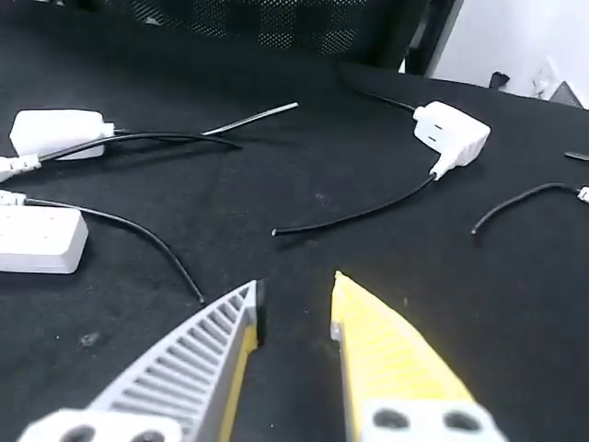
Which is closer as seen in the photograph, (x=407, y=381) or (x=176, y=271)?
(x=407, y=381)

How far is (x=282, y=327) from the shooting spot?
0.205 meters

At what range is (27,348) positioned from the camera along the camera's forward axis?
0.183 meters

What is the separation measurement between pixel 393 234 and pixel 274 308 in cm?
9.2

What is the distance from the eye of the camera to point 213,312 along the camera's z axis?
0.354ft

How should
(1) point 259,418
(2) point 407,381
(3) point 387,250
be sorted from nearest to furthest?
(2) point 407,381 < (1) point 259,418 < (3) point 387,250

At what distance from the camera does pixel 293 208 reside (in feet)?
0.850

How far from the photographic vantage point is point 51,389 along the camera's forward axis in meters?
0.173

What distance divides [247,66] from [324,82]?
0.069m

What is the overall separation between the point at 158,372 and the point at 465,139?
10.69 inches

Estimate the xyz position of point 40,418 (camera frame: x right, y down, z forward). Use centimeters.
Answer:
(-9.7, 8.0, 16.5)

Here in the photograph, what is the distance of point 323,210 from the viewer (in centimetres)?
26.2

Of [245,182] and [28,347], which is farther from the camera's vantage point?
[245,182]

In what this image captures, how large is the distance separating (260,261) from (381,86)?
224 mm

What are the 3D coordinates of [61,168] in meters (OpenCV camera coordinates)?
(-0.138, -0.029, 0.257)

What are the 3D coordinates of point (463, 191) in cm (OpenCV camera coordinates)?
(12.4, -1.7, 29.1)

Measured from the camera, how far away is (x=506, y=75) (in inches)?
59.56

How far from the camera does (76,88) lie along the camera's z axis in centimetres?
31.2

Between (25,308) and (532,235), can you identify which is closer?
(25,308)

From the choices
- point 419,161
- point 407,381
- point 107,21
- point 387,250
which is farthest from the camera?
point 107,21

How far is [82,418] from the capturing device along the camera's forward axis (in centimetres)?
6.9

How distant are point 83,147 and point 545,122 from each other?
0.370 meters

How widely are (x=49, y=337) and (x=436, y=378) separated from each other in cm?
17.1
